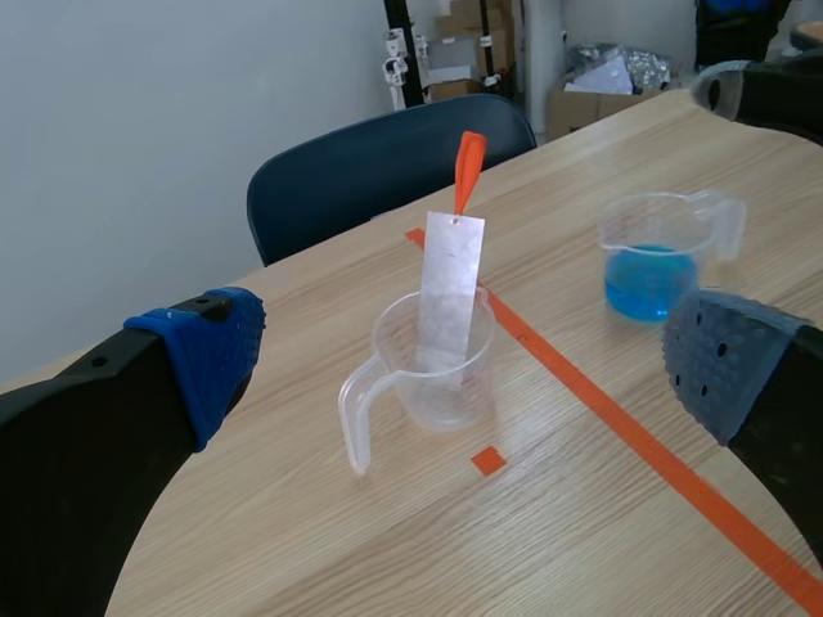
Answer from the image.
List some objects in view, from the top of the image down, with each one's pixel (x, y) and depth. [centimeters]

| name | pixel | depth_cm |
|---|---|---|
| cardboard box | [454, 25] | 236.6 |
| cardboard box | [439, 91] | 226.8 |
| cardboard box | [569, 112] | 218.4 |
| dark blue chair | [319, 189] | 72.9 |
| clear plastic measuring cup | [657, 246] | 47.6 |
| metal strip | [453, 248] | 38.5 |
| blue liquid | [643, 287] | 42.6 |
| clear plastic measuring cup | [449, 400] | 37.0 |

